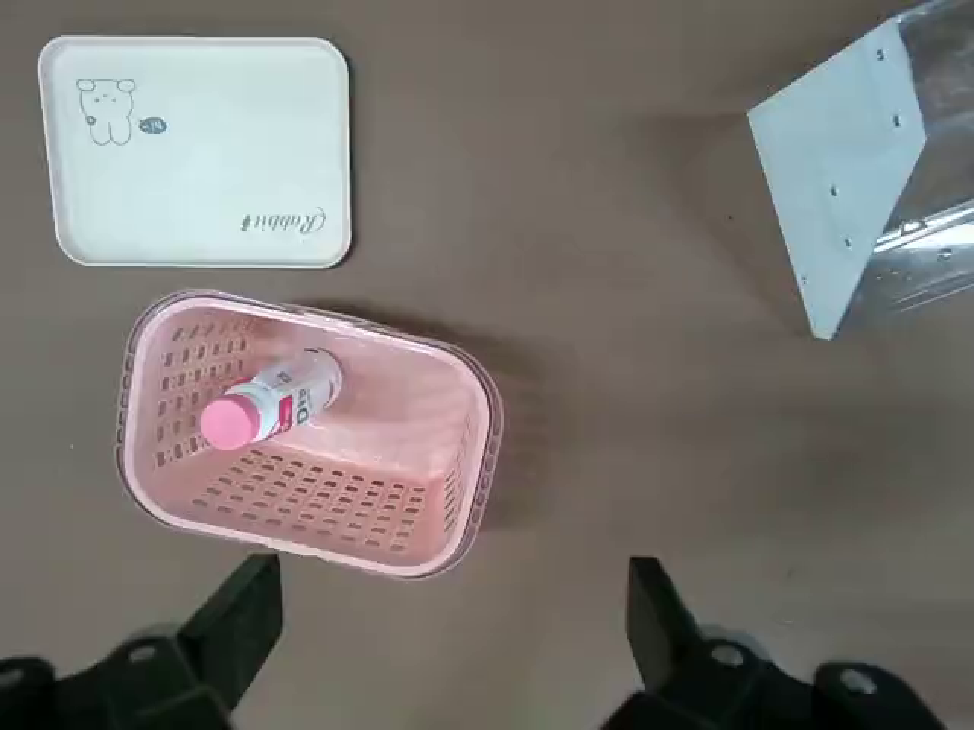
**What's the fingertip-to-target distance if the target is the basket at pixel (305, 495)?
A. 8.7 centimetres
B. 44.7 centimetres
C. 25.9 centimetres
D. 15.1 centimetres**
B.

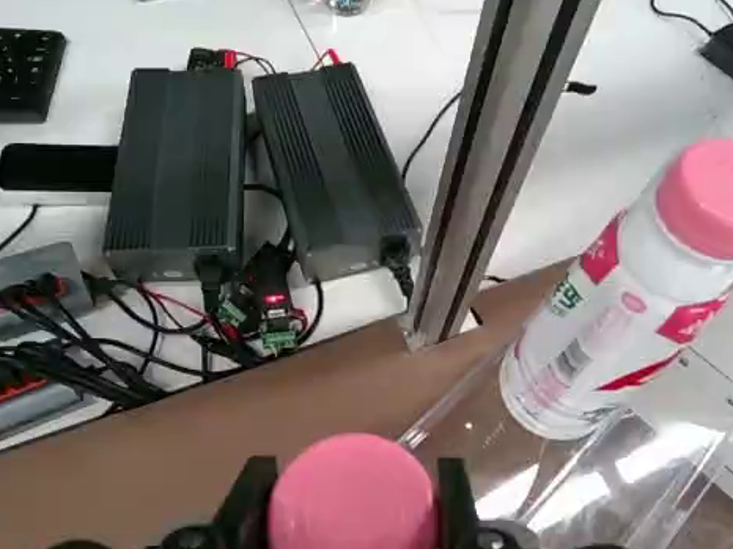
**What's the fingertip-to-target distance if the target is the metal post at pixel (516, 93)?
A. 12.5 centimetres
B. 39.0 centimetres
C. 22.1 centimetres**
C.

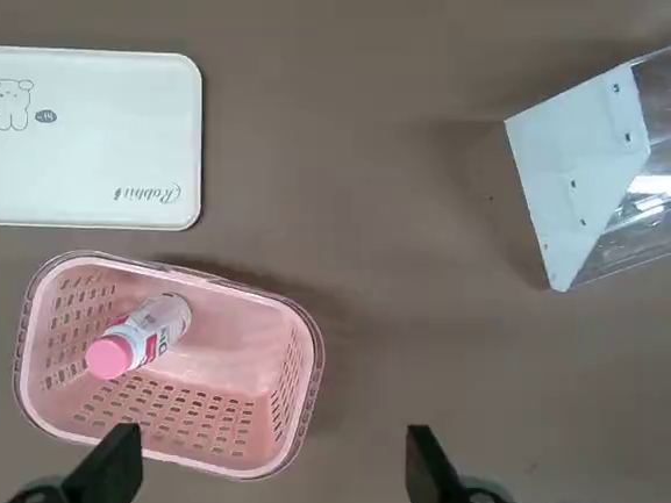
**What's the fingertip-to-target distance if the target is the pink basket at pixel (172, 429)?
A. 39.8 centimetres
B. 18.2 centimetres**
A.

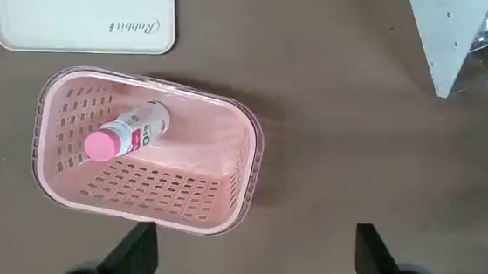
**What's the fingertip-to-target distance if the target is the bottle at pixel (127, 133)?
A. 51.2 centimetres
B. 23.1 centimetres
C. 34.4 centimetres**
C.

